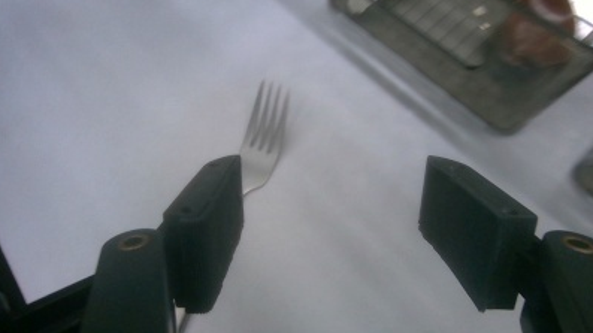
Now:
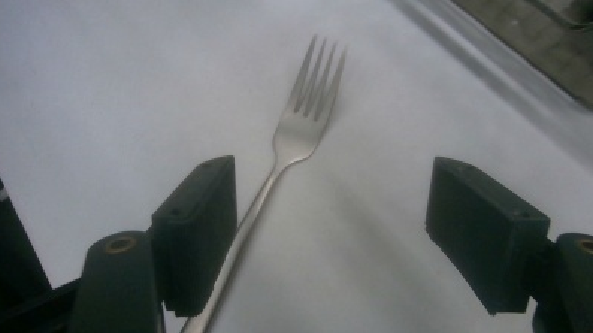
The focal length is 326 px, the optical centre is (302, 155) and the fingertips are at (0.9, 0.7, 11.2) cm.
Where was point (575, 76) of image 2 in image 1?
[484, 106]
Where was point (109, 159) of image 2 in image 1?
[88, 194]
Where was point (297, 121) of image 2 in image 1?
[254, 154]
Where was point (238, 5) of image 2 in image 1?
[201, 55]
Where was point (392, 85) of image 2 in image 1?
[333, 119]
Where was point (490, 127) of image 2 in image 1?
[419, 151]
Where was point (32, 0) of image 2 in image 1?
[20, 55]
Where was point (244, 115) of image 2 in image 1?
[207, 151]
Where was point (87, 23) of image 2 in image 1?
[69, 73]
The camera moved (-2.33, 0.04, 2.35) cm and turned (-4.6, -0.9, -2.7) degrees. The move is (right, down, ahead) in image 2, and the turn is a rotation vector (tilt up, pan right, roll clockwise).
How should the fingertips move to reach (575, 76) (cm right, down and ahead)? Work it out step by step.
In image 1: (484, 106)
Lens distortion: small
Without the rotation = (484, 106) rotated by (4.6, 0.9, 2.7) degrees = (496, 87)
Shift in x = 496 - 575 = -79 px
Pixels from centre = 496 - 302 = 194 px
Depth = (focal length × move right - pixels from centre × move ahead) / shift = (326 × (-2.33) - 194 × 2.35) / (-79) = (-759.58 - 455.9) / (-79) = -1215.48 / (-79) = 15.4 cm
Right of the camera = (x - centre x) × depth / focal length = (575 - 302) × 15.4 / 326 = 12.9 cm
Down from the camera = (y - centre y) × depth / focal length = (76 - 155) × 15.4 / 326 = -3.7 cm
Offset = (right, down, depth) - fingertips = (12.9, -3.7, 15.4) - (0.9, 0.7, 11.2) = (12.0, -4.4, 4.2) cm
Between the fingers? no
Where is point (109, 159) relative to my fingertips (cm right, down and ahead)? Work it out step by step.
In image 1: (88, 194)
Lens distortion: small, but the shift is too small to rely on once the turn is undone
Depth by eye ≈ 18.0 cm
Right of the camera = (x - centre x) × depth / focal length = (109 - 302) × 18.0 / 326 = -10.7 cm
Down from the camera = (y - centre y) × depth / focal length = (159 - 155) × 18.0 / 326 = 0.2 cm
Offset = (right, down, depth) - fingertips = (-10.7, 0.2, 18.0) - (0.9, 0.7, 11.2) = (-11.6, -0.5, 6.8) cm
Between the fingers? no
